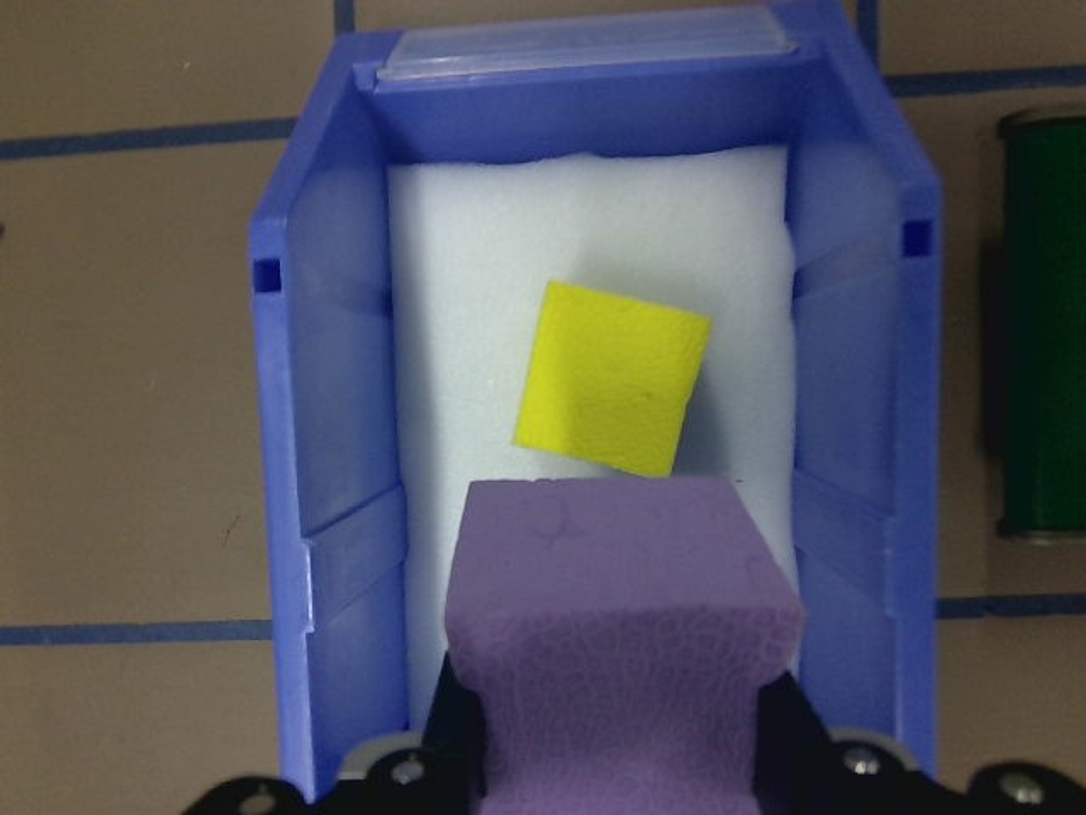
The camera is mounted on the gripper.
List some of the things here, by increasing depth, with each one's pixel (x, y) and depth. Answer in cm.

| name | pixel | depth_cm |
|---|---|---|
| blue plastic bin | [864, 199] | 25.0 |
| yellow foam cube | [611, 377] | 27.7 |
| green can | [1046, 148] | 28.6 |
| white foam sheet | [477, 250] | 33.8 |

